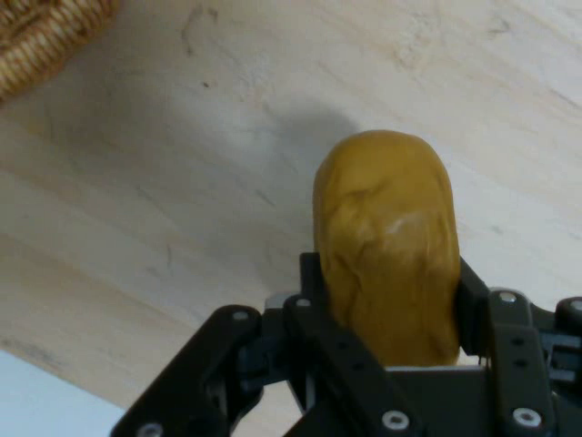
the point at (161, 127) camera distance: 22 cm
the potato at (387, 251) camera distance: 16 cm
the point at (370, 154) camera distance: 17 cm
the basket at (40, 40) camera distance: 16 cm
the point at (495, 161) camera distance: 24 cm
